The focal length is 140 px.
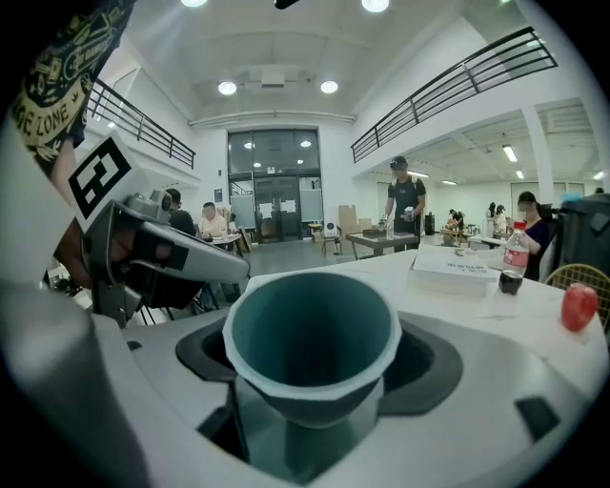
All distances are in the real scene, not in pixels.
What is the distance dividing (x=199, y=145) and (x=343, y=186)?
5829mm

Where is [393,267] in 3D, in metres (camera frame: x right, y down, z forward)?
(0.263, 0.080, 0.414)

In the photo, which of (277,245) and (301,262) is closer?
(301,262)

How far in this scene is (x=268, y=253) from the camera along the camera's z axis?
4.058 meters

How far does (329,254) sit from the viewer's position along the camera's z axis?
11.538ft

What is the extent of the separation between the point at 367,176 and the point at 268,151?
4.116 m

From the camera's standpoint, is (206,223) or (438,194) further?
(438,194)

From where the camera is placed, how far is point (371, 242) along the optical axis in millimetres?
1336

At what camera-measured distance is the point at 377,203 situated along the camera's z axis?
570.1 cm

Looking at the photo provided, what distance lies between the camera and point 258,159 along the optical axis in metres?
4.928

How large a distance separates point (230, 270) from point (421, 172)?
613.8cm

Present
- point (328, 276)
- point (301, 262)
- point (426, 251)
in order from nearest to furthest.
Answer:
point (328, 276) → point (426, 251) → point (301, 262)

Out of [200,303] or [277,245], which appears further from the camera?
[277,245]

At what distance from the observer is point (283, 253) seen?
154.12 inches

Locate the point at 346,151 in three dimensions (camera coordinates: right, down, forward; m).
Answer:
(1.476, -3.657, 5.146)

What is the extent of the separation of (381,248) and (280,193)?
15.809 feet

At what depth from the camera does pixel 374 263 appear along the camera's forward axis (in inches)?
18.54

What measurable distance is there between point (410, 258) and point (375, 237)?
1.085 meters

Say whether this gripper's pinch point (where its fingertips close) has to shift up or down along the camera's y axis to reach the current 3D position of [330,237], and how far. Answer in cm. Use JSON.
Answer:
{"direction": "up", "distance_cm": 15.1}

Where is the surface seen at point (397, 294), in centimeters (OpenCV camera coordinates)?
(18.5, 10.9, 26.6)

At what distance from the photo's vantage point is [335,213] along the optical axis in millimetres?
5492

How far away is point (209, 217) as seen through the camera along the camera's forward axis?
6.318ft

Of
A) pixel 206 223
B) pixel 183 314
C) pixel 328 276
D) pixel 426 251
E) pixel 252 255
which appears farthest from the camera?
pixel 252 255

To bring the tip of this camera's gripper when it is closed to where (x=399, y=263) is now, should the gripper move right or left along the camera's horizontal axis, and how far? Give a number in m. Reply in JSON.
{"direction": "right", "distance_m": 0.309}

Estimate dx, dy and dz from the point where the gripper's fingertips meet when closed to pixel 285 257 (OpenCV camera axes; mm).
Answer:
(-576, 329, 3321)

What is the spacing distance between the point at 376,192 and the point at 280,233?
4.375m

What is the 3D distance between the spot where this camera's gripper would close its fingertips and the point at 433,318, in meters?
0.227
